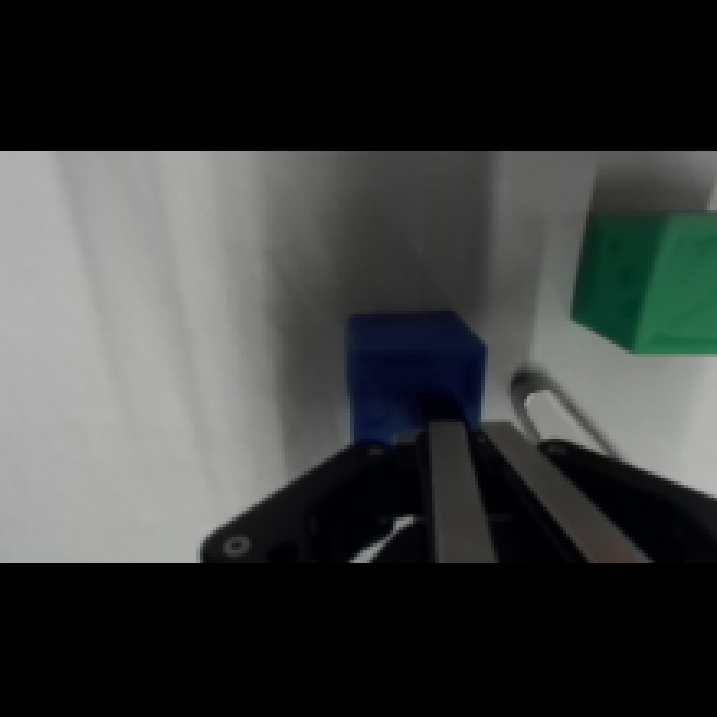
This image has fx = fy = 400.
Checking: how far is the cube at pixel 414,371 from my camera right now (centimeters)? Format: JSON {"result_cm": 15.9}
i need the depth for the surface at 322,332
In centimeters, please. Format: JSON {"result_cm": 20.6}
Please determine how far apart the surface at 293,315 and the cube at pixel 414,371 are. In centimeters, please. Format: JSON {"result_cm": 7.6}
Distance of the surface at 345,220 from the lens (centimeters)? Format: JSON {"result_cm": 18.8}
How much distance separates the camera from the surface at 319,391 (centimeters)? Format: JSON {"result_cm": 21.7}
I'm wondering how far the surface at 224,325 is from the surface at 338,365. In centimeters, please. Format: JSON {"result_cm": 6.2}
